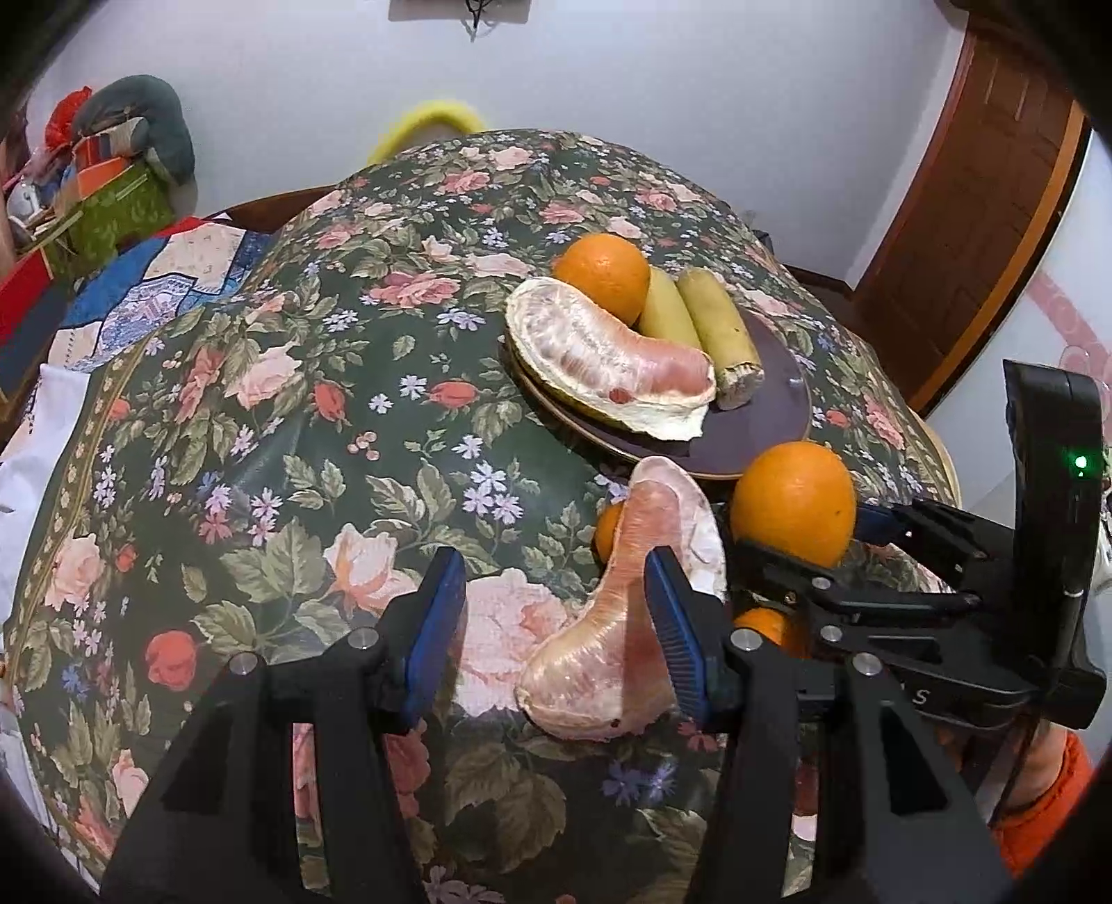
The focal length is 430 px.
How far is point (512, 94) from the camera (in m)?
0.998
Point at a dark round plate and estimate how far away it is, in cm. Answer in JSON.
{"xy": [778, 416], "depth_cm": 23.6}
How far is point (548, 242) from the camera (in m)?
0.365
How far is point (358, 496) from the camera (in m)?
0.162
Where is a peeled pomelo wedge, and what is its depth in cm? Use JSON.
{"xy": [596, 682], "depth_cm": 11.7}
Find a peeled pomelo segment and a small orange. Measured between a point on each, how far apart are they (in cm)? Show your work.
Peeled pomelo segment: pixel (654, 387), depth ≈ 19.9 cm
Small orange: pixel (608, 268), depth ≈ 21.4 cm
Gap across the image ≈ 7.0 cm
Depth gap = 21.4 - 19.9 = 1.5 cm
Distance = √(gap across the image² + depth gap²) = √(7.0² + 1.5²) = 7.2 cm
